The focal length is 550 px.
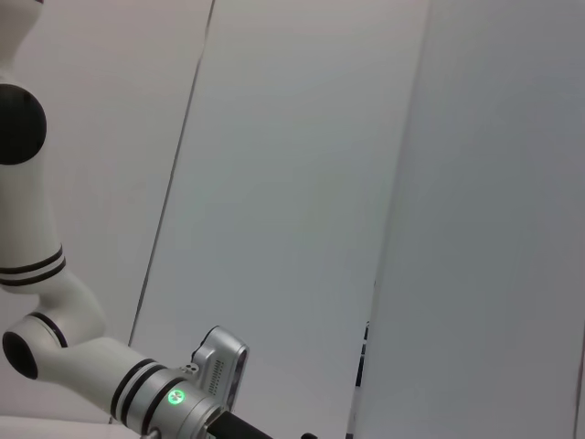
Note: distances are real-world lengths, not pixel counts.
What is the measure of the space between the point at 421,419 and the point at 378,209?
1.181 ft

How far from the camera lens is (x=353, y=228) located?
3.231 feet

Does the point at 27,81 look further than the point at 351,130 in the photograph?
No

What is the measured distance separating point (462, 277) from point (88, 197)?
58.8cm

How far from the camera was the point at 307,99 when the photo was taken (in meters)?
0.95

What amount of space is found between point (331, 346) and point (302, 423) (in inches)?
5.48

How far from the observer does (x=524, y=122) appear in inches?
34.10

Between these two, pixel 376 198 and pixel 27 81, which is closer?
pixel 27 81

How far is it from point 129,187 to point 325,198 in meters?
0.33

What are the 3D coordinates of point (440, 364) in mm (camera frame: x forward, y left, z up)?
(895, -227, -231)

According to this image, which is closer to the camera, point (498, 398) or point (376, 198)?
point (498, 398)

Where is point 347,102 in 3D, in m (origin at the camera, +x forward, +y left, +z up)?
(0.977, -0.086, 0.208)

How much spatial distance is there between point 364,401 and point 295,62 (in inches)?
24.08

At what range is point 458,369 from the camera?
86.8 centimetres

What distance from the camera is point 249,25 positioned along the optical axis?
2.989 feet

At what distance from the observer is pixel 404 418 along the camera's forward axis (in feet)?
3.06

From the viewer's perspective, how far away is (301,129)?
943 millimetres

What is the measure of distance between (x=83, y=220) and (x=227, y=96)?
0.29m

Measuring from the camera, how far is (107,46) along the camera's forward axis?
820mm

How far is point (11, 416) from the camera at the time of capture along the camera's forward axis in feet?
2.54

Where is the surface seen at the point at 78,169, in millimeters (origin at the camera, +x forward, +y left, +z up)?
(805, 318, 74)
